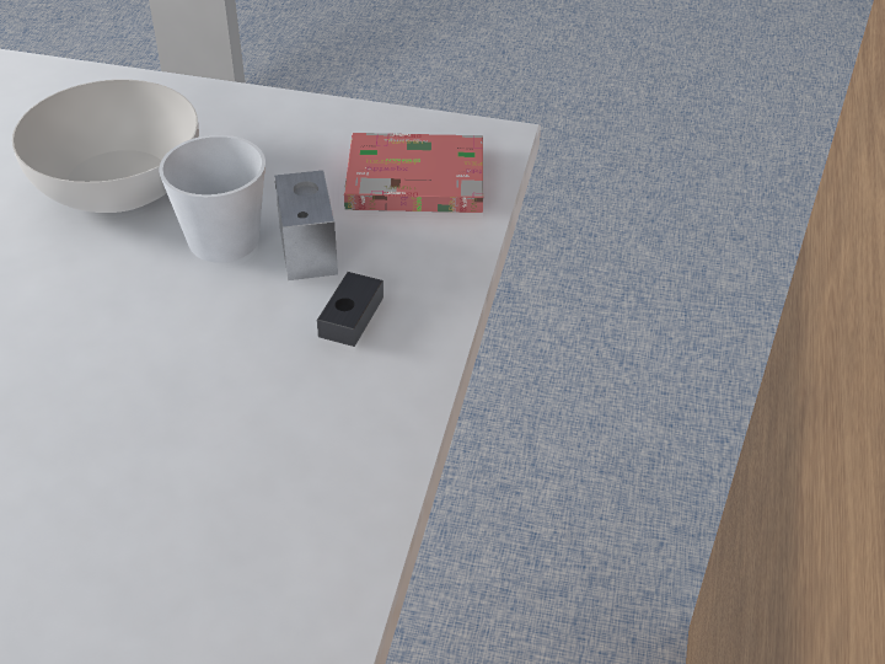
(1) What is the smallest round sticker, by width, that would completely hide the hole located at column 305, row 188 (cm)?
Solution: about 2.1 cm
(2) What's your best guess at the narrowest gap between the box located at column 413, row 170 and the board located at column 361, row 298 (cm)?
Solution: about 10.4 cm
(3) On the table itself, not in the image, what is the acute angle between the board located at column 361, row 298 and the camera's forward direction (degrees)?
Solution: about 19°
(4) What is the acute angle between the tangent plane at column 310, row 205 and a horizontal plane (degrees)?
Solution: about 1°
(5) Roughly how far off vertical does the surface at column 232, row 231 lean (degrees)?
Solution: about 9°
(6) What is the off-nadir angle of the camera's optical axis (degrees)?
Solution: about 46°
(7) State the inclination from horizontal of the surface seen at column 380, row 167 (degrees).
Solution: about 0°
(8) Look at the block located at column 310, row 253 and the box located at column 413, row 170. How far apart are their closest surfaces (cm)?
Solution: about 2.2 cm
